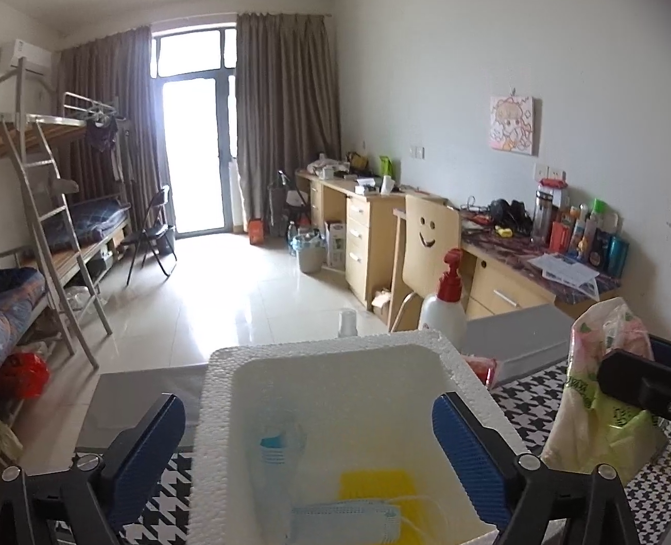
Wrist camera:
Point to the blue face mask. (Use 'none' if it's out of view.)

(x=342, y=526)

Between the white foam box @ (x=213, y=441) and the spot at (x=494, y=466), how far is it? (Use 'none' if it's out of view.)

Somewhere around 13.0 centimeters.

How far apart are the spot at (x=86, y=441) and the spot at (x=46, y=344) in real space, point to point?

About 182.4 centimeters, straight-line.

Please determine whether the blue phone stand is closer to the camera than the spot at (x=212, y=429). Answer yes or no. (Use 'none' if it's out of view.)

none

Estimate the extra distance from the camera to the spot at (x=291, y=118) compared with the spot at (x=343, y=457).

The gap is 306.3 centimeters.

